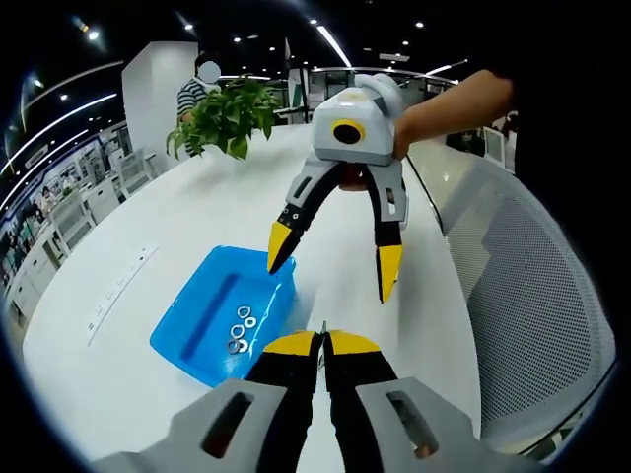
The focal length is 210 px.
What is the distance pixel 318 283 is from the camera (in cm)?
27.8

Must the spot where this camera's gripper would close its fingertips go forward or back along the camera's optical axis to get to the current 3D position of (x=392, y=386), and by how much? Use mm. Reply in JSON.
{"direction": "back", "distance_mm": 61}

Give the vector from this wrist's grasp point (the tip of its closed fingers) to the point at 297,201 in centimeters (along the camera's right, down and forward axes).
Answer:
(-2.6, -9.4, 8.4)

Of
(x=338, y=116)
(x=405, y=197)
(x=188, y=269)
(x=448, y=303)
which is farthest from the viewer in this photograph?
(x=188, y=269)

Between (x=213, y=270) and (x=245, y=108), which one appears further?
(x=245, y=108)

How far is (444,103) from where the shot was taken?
0.198 meters

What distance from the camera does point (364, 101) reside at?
13.9 centimetres

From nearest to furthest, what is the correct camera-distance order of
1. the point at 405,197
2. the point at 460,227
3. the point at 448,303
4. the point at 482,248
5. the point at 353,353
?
the point at 353,353, the point at 405,197, the point at 448,303, the point at 482,248, the point at 460,227

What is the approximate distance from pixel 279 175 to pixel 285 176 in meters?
0.022

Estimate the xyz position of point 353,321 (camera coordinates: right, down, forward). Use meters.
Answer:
(0.039, 0.098, 0.228)

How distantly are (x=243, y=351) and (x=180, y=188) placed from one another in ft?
2.211

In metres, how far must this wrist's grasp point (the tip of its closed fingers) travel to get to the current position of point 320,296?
0.145

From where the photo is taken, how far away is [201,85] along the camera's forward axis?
985mm

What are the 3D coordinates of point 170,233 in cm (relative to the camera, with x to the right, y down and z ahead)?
(-35.0, -1.1, 39.6)

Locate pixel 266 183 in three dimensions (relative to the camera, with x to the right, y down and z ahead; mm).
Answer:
(-150, -152, 560)

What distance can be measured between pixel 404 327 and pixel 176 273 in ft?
1.178

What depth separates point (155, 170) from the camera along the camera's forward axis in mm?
2112

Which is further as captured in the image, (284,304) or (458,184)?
(458,184)

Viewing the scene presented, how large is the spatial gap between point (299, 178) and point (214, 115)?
510 millimetres

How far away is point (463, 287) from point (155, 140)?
3430mm

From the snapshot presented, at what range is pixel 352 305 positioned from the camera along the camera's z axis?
0.245 metres

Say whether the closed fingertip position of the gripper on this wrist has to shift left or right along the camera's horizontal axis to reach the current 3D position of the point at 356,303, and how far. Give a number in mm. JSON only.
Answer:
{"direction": "right", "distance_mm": 42}

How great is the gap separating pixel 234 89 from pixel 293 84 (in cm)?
142.8

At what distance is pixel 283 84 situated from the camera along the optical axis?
4.151m

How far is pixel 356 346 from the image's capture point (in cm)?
8.8

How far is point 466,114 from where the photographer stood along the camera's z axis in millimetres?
191
